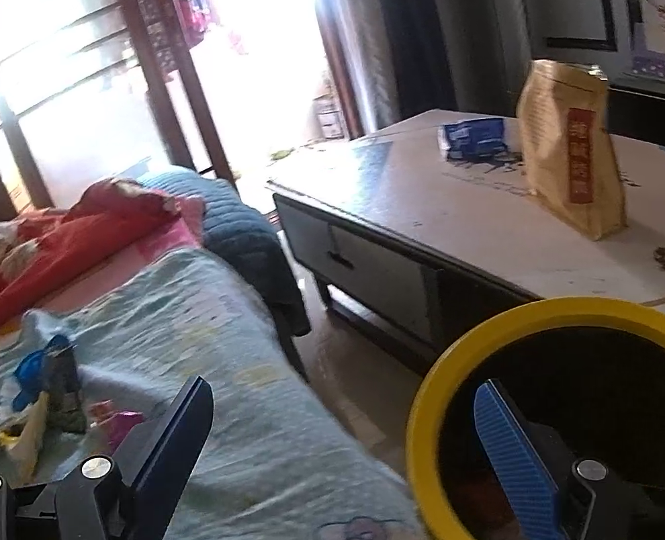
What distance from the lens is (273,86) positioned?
2510 millimetres

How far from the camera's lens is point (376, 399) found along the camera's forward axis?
3.193ft

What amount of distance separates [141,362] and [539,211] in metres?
0.626

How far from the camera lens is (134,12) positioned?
1296 mm

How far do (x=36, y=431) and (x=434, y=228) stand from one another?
2.057 ft

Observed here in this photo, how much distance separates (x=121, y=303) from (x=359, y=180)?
66.3cm

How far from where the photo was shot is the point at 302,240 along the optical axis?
43.81 inches

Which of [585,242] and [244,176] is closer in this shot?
[585,242]

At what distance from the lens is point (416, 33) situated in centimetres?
165.7

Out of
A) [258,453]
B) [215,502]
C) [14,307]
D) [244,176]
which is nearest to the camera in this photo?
[215,502]

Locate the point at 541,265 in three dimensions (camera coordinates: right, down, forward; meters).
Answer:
(0.288, -0.007, 0.520)

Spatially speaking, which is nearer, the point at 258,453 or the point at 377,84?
the point at 258,453

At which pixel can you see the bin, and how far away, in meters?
(583, 443), 0.362 meters

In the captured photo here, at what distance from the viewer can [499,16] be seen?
164.8 cm

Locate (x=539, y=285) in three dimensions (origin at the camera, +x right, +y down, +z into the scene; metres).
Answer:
(0.267, 0.019, 0.487)

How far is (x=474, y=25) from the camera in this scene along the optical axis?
1771mm

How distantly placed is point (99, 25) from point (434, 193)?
1.545 meters

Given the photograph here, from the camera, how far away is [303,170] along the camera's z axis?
1.134 metres
